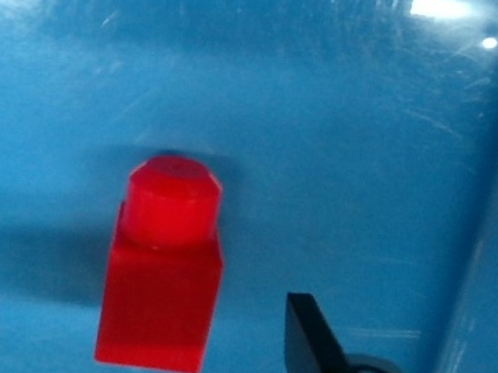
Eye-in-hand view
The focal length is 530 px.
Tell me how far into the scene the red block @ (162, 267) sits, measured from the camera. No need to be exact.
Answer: 15 cm or so.
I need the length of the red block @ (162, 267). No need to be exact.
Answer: Roughly 6 cm.
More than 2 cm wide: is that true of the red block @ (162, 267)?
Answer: yes
